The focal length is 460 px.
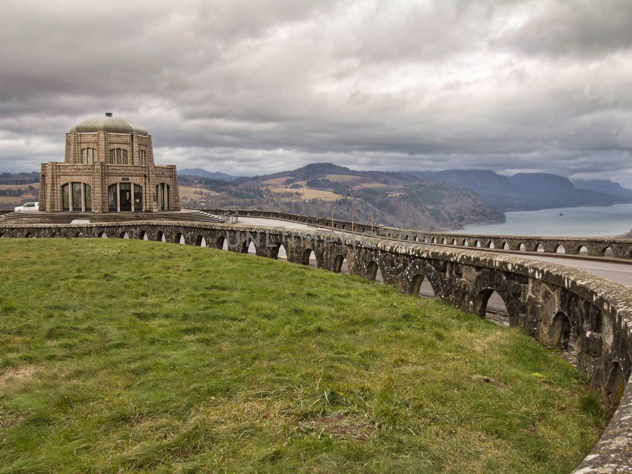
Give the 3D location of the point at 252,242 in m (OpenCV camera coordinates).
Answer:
(-3.53, 0.30, 25.79)

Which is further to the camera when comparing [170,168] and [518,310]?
[170,168]

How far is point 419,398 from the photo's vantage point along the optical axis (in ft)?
17.3

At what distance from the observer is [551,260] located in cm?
2356

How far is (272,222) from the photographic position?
2102 inches

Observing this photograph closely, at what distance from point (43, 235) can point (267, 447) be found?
3270 cm

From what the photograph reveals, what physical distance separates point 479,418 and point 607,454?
2470mm

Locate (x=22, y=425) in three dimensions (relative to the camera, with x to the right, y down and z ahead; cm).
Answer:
(-294, 190, 470)

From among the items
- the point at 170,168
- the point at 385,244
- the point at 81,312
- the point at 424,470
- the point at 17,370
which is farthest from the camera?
the point at 170,168

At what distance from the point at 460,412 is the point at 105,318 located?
685 cm

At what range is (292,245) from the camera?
2058 centimetres

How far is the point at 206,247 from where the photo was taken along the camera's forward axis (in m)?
26.1

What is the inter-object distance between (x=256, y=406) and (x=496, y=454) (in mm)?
2456

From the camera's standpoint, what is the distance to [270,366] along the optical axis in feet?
20.6

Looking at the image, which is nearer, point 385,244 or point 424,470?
point 424,470

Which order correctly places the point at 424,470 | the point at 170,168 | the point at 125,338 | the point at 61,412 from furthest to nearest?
the point at 170,168
the point at 125,338
the point at 61,412
the point at 424,470

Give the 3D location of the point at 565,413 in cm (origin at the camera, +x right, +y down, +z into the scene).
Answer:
(272, 193, 496)

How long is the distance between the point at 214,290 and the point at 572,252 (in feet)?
74.1

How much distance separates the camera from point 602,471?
88.0 inches

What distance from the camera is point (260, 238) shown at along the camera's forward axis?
23.4 meters

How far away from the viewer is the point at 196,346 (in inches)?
285

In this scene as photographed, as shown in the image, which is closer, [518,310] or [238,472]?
[238,472]

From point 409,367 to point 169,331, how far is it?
417cm
